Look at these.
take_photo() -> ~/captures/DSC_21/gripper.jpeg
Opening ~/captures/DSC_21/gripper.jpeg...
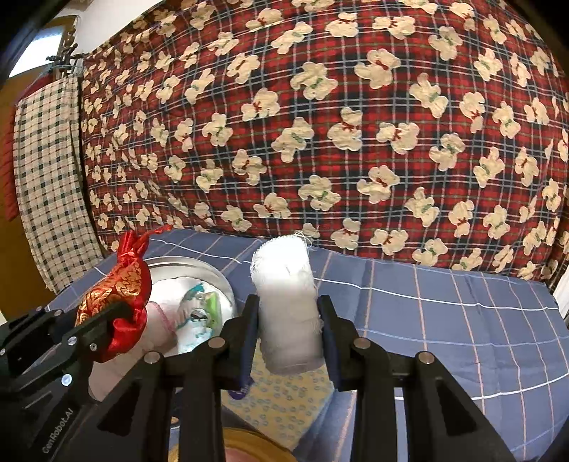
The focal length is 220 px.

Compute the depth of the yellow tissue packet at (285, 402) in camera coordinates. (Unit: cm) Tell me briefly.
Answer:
The camera is 14.4 centimetres from the yellow tissue packet at (285, 402).
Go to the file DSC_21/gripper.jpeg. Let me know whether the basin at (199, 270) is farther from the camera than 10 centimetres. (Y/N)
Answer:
Y
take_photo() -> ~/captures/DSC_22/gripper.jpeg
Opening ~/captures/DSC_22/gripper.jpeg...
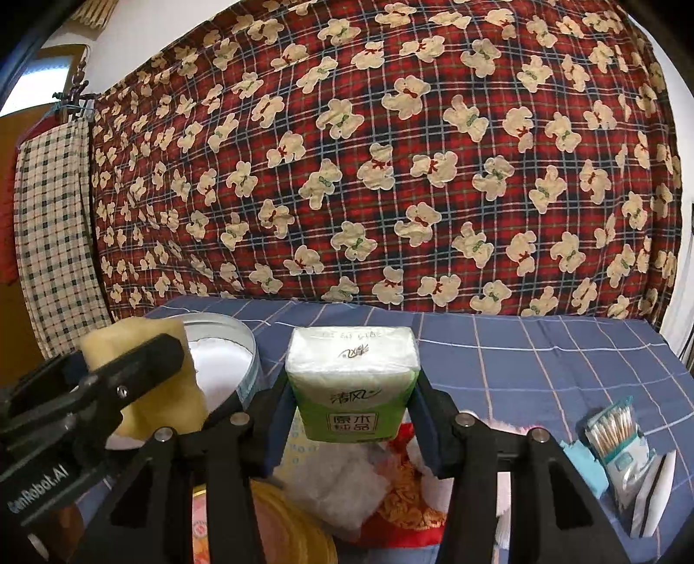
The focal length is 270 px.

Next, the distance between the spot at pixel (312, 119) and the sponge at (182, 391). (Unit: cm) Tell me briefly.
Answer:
Estimated: 41.9 centimetres.
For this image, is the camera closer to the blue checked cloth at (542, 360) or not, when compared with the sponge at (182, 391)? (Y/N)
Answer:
N
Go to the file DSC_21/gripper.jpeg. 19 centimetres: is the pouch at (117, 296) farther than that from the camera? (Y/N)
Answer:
N
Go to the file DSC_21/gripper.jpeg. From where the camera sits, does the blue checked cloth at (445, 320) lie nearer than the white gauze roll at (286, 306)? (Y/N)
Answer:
N
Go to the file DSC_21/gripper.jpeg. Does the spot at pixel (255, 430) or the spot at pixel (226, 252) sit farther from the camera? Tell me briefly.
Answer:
I'd go with the spot at pixel (226, 252).
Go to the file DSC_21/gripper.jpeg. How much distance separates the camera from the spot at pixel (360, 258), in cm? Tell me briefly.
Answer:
Roughly 42.8 centimetres from the viewpoint.
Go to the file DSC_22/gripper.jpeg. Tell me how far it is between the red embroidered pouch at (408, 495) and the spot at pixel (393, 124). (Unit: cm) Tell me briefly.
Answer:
They're about 43.7 centimetres apart.
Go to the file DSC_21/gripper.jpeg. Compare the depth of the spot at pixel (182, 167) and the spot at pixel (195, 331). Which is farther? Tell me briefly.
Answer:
The spot at pixel (182, 167) sits farther back.
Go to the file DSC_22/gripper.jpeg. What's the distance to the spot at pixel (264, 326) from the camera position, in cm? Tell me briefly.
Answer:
Looks like 43.9 centimetres.
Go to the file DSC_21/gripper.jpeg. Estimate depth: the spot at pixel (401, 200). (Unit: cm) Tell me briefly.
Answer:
Approximately 35.2 centimetres.
